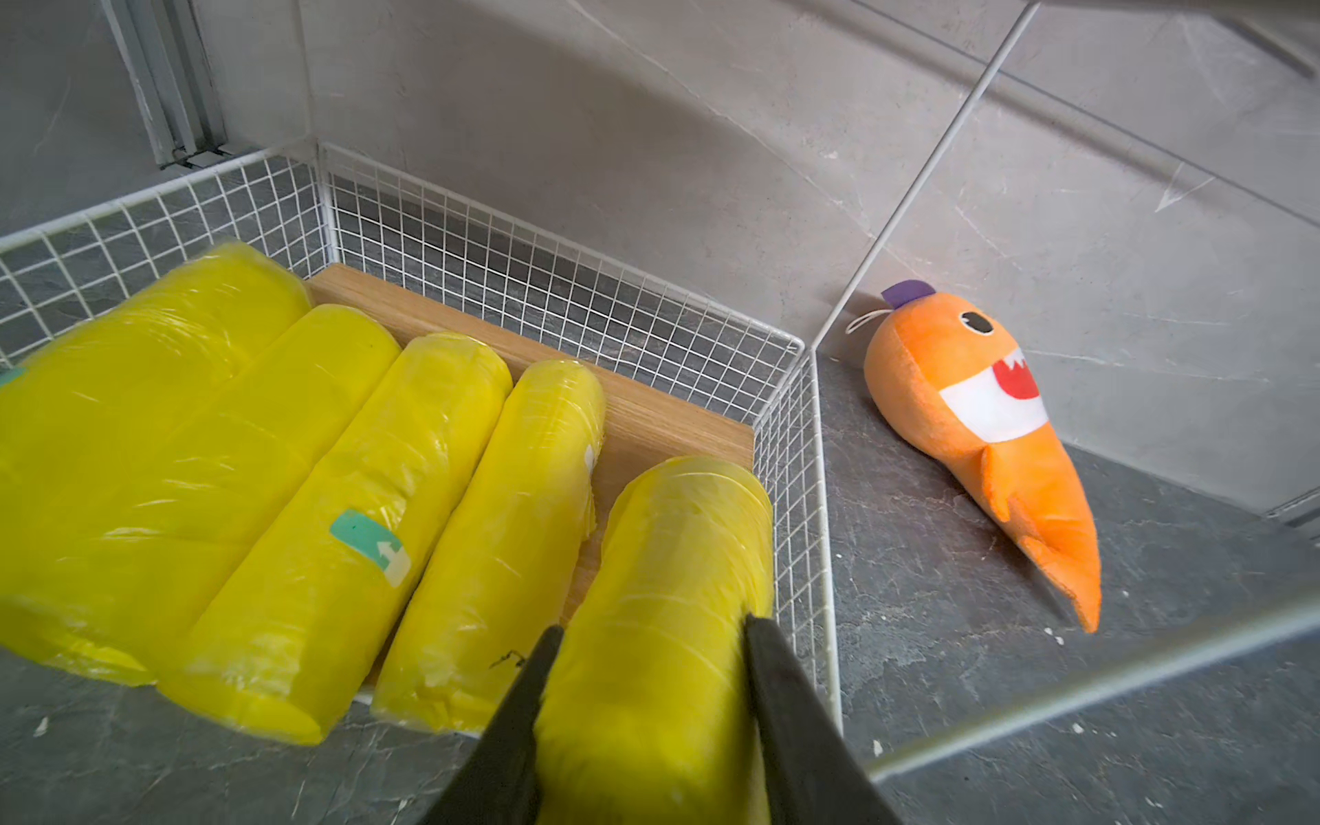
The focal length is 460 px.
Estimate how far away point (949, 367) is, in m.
0.32
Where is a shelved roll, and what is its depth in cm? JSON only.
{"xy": [282, 645], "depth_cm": 12.0}
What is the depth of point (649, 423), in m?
0.28
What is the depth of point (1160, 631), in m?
0.33
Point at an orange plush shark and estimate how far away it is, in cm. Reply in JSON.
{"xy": [951, 382], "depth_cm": 32.0}
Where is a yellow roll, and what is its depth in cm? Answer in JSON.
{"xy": [497, 579], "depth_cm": 14.6}
